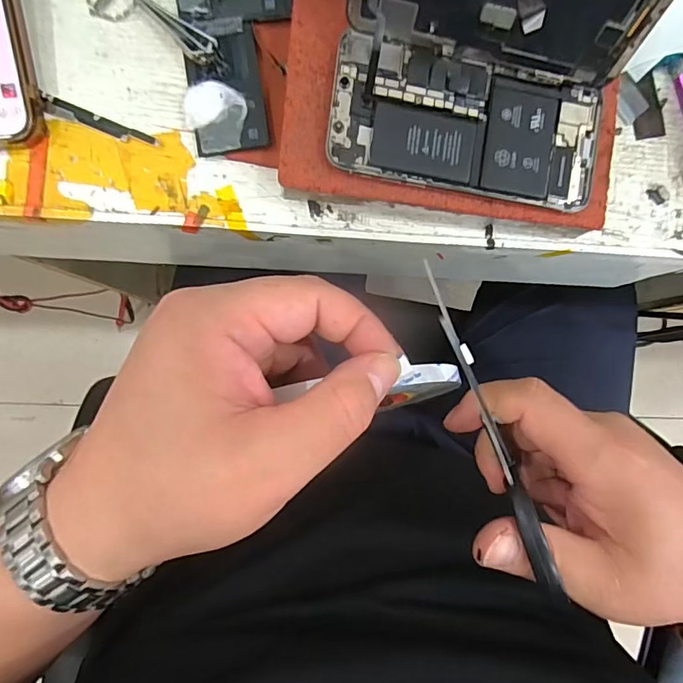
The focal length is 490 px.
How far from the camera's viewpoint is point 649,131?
0.299 m

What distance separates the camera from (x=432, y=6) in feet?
0.768

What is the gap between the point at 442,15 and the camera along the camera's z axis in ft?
0.778

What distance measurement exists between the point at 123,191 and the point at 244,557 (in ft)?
0.673

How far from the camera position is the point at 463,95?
0.840ft

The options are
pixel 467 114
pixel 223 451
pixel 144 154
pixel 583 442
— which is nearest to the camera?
pixel 223 451

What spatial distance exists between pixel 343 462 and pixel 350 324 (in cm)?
11.8

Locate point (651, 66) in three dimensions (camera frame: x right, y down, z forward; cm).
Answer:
(18.9, -16.4, 28.8)

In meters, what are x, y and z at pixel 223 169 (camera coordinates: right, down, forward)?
(-0.062, -0.093, 0.286)

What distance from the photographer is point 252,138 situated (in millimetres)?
278

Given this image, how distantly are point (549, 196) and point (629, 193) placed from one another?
0.262 ft

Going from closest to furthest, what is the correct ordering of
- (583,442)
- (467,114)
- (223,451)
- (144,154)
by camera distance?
(223,451)
(583,442)
(467,114)
(144,154)

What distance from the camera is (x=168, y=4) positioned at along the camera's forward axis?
293mm

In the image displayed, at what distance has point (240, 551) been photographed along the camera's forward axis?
256mm

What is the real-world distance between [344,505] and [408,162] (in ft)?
0.610

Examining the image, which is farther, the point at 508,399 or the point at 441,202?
the point at 441,202

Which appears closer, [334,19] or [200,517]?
[200,517]

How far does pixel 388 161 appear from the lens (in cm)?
25.3

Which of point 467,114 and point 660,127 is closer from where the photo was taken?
point 467,114

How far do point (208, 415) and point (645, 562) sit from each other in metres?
0.180

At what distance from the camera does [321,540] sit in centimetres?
26.1

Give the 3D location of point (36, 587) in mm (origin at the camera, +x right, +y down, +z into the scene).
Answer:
(-100, 84, 172)

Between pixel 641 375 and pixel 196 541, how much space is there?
4.120 ft
